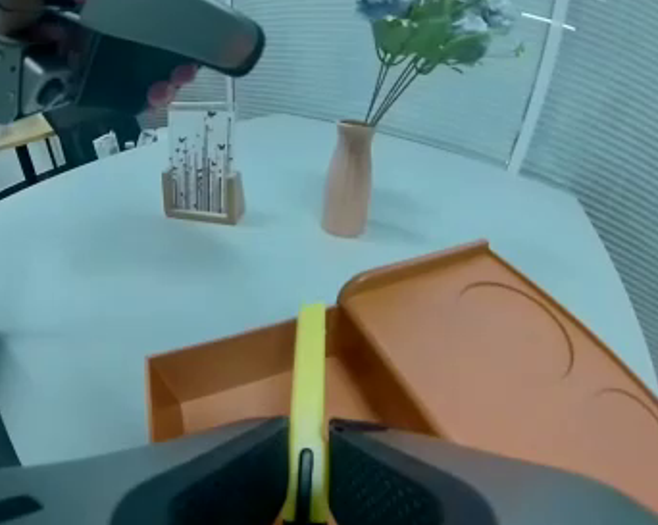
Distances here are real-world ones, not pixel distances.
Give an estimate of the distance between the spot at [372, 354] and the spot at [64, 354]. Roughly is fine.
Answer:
Best guess: 10 in.
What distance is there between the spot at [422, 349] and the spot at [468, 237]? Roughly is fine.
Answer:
About 12 in, straight-line.
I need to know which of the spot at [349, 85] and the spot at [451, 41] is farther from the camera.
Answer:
Probably the spot at [349, 85].
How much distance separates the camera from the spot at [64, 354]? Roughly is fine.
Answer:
Approximately 7 in.
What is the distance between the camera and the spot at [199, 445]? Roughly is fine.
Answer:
Depth: 3 in.
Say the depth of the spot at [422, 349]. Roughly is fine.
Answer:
6 in.
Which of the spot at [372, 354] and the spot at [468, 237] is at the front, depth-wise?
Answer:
The closer one is the spot at [372, 354].
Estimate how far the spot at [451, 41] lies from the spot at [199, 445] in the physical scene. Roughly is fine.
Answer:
Roughly 12 in.
